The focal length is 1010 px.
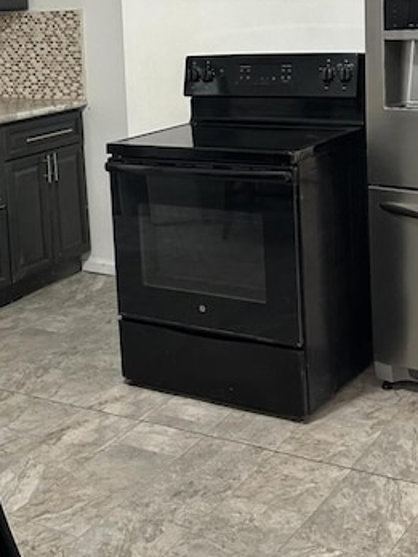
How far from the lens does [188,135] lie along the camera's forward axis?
3554 millimetres

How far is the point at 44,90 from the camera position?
15.8 feet

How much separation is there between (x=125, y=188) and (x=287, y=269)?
2.11ft

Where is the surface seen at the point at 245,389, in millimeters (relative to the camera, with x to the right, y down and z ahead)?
(115, 346, 3320)

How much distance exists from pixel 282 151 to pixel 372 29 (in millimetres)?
496

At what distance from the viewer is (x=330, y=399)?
3406mm

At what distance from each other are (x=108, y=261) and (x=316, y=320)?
1826 millimetres

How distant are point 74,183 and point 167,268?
148cm

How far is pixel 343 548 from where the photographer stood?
260 centimetres

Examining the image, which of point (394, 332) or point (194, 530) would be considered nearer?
point (194, 530)

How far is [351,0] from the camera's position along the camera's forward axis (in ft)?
11.5

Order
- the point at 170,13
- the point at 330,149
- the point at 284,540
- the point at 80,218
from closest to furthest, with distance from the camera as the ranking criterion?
the point at 284,540, the point at 330,149, the point at 170,13, the point at 80,218

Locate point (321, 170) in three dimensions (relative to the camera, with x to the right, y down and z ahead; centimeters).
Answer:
(35, -34, 318)

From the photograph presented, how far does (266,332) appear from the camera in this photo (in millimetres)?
3214

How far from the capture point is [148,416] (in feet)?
11.0

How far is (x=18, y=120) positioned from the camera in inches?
169

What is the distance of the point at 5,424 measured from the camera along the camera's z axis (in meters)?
3.33

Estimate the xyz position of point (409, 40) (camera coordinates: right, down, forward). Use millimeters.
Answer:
(619, -732, 3079)

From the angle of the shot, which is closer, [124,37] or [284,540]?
[284,540]

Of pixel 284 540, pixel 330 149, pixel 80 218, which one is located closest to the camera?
pixel 284 540

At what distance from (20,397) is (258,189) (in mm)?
1129

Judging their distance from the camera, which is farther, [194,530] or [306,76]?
[306,76]

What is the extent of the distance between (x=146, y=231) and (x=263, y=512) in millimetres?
1041
